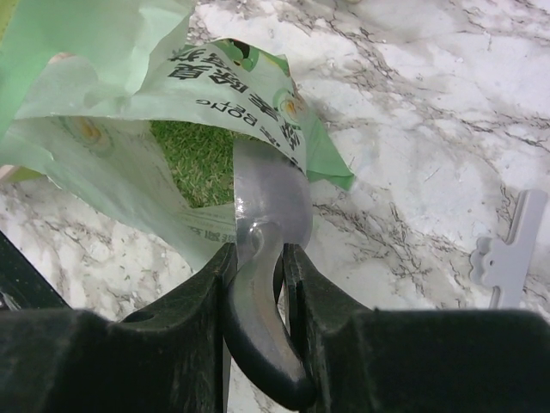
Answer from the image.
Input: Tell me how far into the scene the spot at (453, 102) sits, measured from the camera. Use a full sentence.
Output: The range from the camera to the spot at (453, 102) is 342 mm.
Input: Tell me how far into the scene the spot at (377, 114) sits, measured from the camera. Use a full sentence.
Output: The range from the camera to the spot at (377, 114) is 364 mm.
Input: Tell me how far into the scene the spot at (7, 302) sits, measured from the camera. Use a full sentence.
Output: The range from the camera to the spot at (7, 302) is 507 mm.
